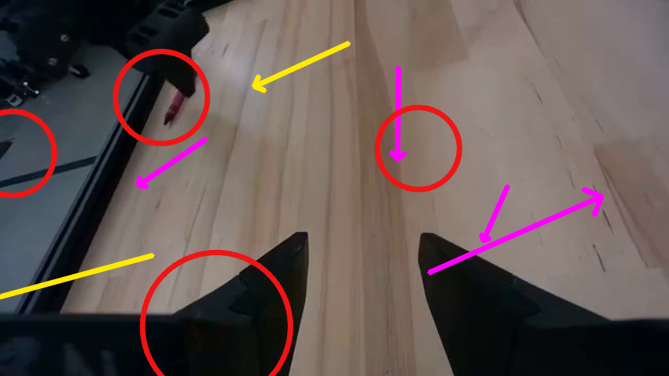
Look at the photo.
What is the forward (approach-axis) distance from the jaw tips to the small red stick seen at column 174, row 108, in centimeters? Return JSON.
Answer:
{"value_cm": 28.6}
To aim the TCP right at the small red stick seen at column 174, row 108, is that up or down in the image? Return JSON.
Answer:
{"value": "up"}
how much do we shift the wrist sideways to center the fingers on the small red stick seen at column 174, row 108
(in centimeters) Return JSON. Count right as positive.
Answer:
{"right_cm": -19.2}
